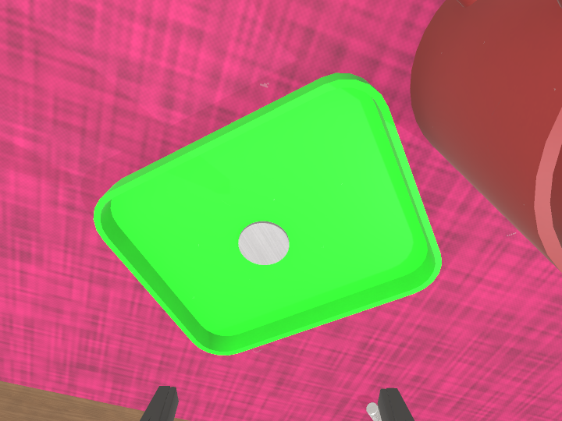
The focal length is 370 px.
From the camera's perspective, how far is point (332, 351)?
218 millimetres

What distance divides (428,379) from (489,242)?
0.103 m

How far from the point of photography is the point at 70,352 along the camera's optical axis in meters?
0.222

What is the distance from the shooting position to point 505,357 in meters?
0.218

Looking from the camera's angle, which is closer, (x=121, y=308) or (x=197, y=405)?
(x=121, y=308)

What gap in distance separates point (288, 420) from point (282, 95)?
216 millimetres

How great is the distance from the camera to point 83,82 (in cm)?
14.5

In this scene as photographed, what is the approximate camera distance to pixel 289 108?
0.444 feet

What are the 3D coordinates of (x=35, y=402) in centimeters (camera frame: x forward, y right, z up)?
(150.4, -99.7, -78.1)

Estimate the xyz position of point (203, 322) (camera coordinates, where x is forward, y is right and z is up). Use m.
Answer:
(0.204, -0.043, -0.062)

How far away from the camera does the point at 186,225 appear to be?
173 millimetres

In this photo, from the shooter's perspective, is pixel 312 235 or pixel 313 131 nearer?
pixel 313 131

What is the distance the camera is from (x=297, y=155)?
156 mm

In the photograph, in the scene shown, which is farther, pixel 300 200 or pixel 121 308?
pixel 121 308

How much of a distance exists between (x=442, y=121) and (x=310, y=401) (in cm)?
20.0

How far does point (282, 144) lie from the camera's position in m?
0.153

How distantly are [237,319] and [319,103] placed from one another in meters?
0.123
